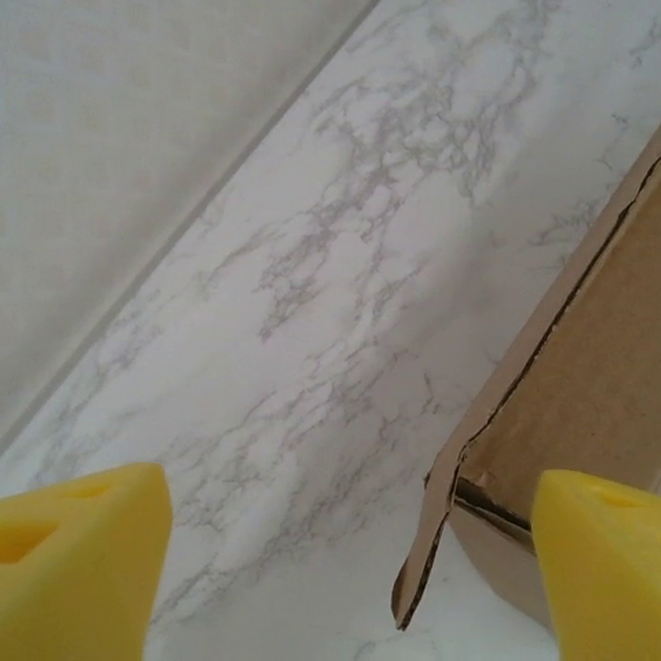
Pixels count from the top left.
How far should the hand move laterally to line up with the cardboard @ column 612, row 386 in inches? Number only. Use signs: + is right.

+2.8

From the tips of the fingers, how far forward along the approach axis is the cardboard in inches? Number only.

2.1

